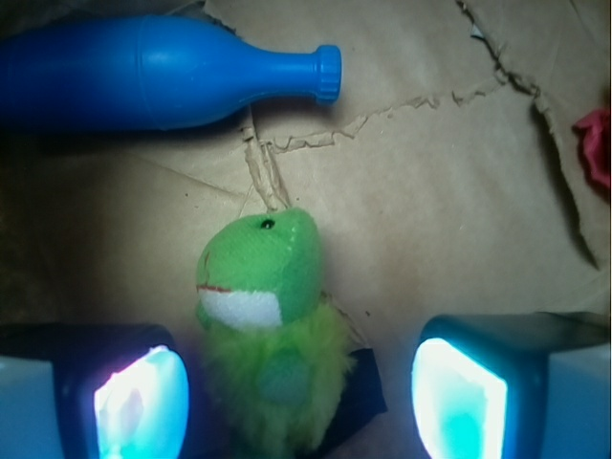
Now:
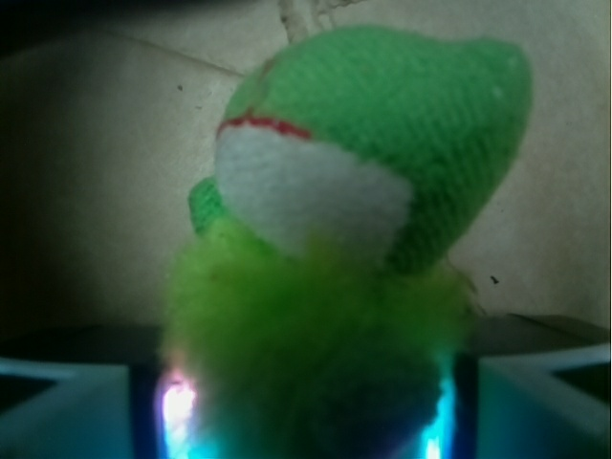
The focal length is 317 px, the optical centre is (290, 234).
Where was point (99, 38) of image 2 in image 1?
[140, 163]
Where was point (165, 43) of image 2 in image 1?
[180, 170]
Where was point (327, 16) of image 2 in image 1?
[269, 163]
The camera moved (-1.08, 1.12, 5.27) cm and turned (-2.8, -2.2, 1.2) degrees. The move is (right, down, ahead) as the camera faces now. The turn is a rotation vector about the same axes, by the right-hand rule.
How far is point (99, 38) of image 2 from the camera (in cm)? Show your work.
Match in image 1: (140, 163)
Lens distortion: too large to triangulate
Estimated depth ≈ 6.3 cm
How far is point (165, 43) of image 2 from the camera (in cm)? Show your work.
Match in image 1: (180, 170)
Lens distortion: too large to triangulate
Estimated depth ≈ 6.3 cm
